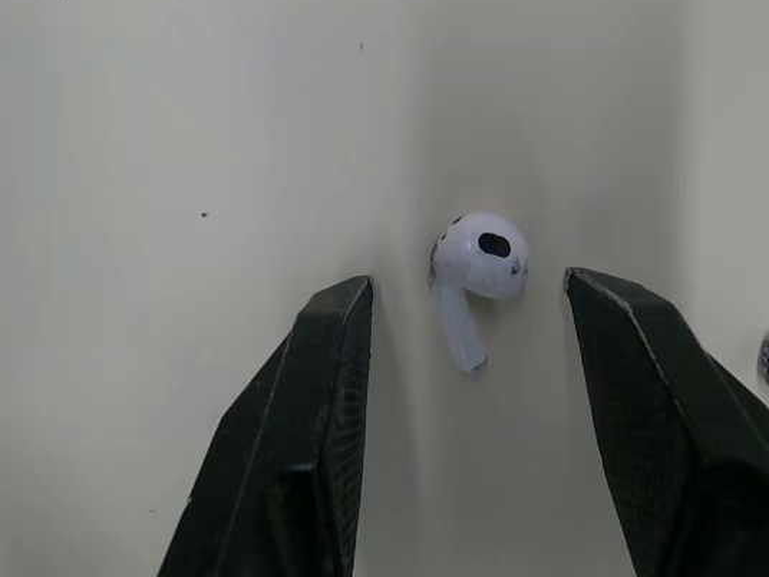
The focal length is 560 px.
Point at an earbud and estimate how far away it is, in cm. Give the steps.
Pixel: (479, 254)
Edge pixels: (445, 330), (504, 219)
Apparent size = sqrt((504 - 445)**2 + (330 - 219)**2) = 126 px
Real size ~ 2.3 cm
Distance = focal length * real size / apparent size = 560 * 2.3 / 126 = 10.2 cm
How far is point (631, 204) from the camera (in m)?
0.104
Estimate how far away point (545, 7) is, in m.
0.099
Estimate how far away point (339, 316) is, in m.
0.077
